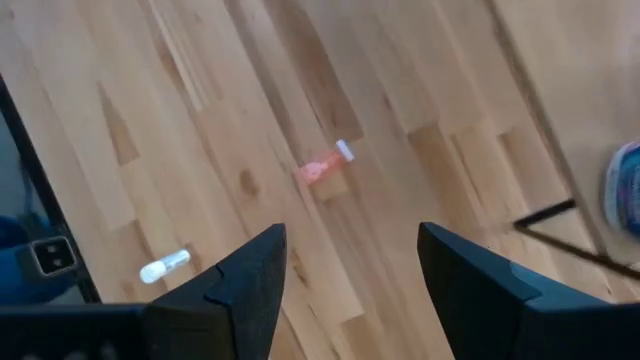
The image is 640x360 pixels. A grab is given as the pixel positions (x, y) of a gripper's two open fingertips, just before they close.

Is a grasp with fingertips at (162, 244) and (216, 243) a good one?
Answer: No

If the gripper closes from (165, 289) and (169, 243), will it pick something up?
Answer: Yes

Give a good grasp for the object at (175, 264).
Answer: [[157, 250], [172, 281]]

